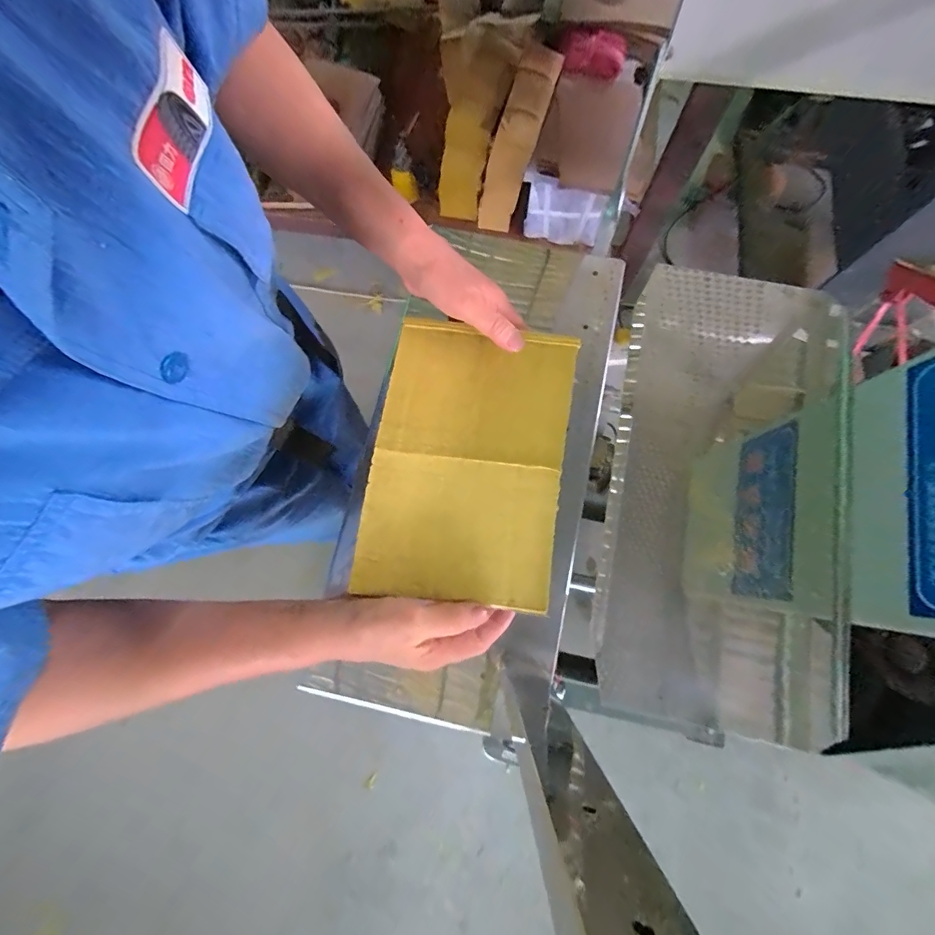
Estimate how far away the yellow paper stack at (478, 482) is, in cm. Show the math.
Opposite edges: (463, 324), (431, 599)
Physical size: about 23.9 cm
Apparent size = sqrt((463 - 431)^2 + (599 - 324)^2) = 277 px
Focal length: about 420 px
Depth = focal length * physical size / apparent size = 420 * 23.9 / 277 = 36.2 cm
